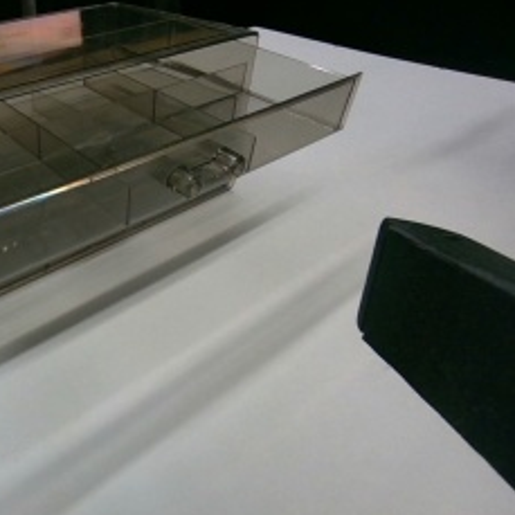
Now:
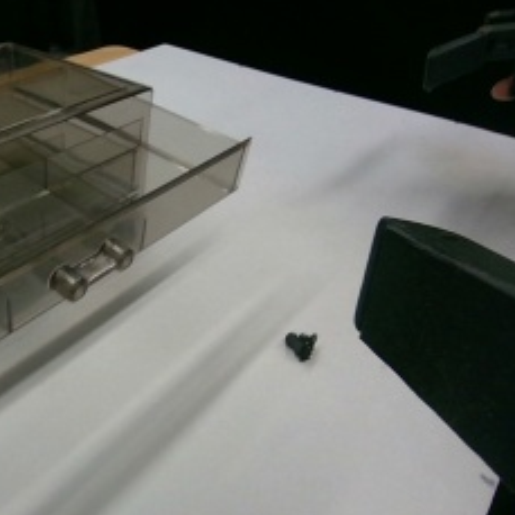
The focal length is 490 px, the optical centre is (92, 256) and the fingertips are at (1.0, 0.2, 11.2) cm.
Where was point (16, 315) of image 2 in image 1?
[135, 210]
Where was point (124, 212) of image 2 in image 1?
[238, 123]
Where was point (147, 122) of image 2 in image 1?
[251, 67]
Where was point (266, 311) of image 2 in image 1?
[365, 258]
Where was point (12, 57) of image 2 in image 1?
[116, 13]
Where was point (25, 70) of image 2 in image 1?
[128, 26]
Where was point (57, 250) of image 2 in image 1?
[175, 148]
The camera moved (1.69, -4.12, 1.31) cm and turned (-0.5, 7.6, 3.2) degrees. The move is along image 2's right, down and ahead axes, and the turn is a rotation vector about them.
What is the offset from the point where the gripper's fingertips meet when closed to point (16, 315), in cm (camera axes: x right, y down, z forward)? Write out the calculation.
In image 1: (135, 210)
Lens distortion: small
With the camera's turn undone = (135, 210) rotated by (0.5, -7.6, -3.2) degrees = (67, 205)
Parallax in y = 205 − 315 = -110 px
Pixels from centre = 205 − 256 = -51 px
Depth = (focal length × move down − pixels from centre × move ahead) ÷ parallax = (490 × (-4.12) − (-51) × 1.31) ÷ (-110) = (-2018.8 − (-66.81)) ÷ (-110) = -1951.99 ÷ (-110) = 17.7 cm
Right of the camera = (x − centre x) × depth ÷ focal length = (16 − 92) × 17.7 ÷ 490 = -2.7 cm
Down from the camera = (y − centre y) × depth ÷ focal length = (315 − 256) × 17.7 ÷ 490 = 2.1 cm
From the fingertips = (right, down, depth) − fingertips = (-2.7, 2.1, 17.7) − (1.0, 0.2, 11.2) = (-3.7, 1.9, 6.5) cm
Is that point where the fingertips would close? no
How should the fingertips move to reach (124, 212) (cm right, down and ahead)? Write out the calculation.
In image 1: (238, 123)
Lens distortion: small
With the camera's turn undone = (238, 123) rotated by (0.5, -7.6, -3.2) degrees = (162, 116)
Parallax in y = 116 − 212 = -96 px
Pixels from centre = 116 − 256 = -140 px
Depth = (focal length × move down − pixels from centre × move ahead) ÷ parallax = (490 × (-4.12) − (-140) × 1.31) ÷ (-96) = (-2018.8 − (-183.4)) ÷ (-96) = -1835.4 ÷ (-96) = 19.1 cm
Right of the camera = (x − centre x) × depth ÷ focal length = (124 − 92) × 19.1 ÷ 490 = 1.2 cm
Down from the camera = (y − centre y) × depth ÷ focal length = (212 − 256) × 19.1 ÷ 490 = -1.7 cm
From the fingertips = (right, down, depth) − fingertips = (1.2, -1.7, 19.1) − (1.0, 0.2, 11.2) = (0.2, -1.9, 7.9) cm
Is that point where the fingertips would close? no
